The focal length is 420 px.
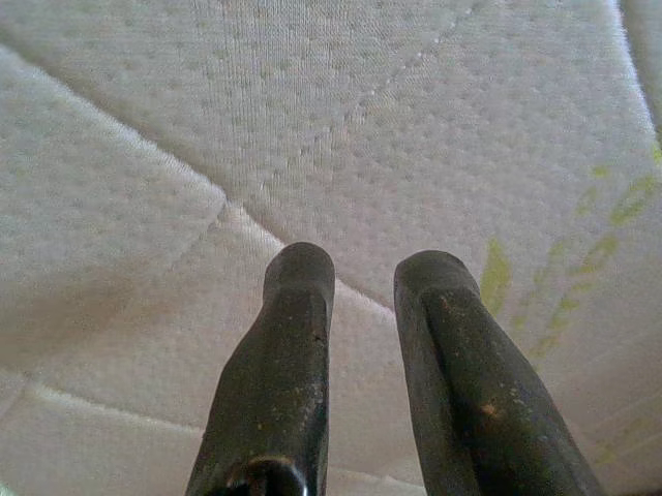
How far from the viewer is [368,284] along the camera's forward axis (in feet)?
0.53

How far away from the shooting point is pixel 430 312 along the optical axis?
0.07m

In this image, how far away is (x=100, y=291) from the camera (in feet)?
0.45

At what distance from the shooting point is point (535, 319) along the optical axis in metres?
0.20

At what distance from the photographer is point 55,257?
0.411 feet

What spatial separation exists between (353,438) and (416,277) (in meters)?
0.18

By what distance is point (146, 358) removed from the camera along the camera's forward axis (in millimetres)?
161

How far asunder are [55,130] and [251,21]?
0.06 meters

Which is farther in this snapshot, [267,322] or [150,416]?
[150,416]

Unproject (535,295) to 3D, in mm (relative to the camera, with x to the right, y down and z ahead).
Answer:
(90, 20, 187)

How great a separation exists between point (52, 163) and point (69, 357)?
0.259 feet

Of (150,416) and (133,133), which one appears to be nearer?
(133,133)

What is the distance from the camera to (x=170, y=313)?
0.15 meters

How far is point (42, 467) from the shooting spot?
0.20m

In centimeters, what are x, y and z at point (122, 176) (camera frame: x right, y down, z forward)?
(-5.8, -2.0, 11.4)

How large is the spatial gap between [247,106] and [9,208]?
0.07 m

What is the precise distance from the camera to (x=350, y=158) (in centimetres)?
12.6

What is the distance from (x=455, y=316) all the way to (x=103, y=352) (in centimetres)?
13.8

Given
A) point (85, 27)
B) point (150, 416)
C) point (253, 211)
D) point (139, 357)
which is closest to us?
point (85, 27)

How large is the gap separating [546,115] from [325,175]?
2.85 inches

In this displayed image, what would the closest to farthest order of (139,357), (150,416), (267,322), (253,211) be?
1. (267,322)
2. (253,211)
3. (139,357)
4. (150,416)

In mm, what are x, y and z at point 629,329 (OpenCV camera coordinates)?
(159, 42, 223)

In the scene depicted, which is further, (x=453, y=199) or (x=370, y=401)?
(x=370, y=401)
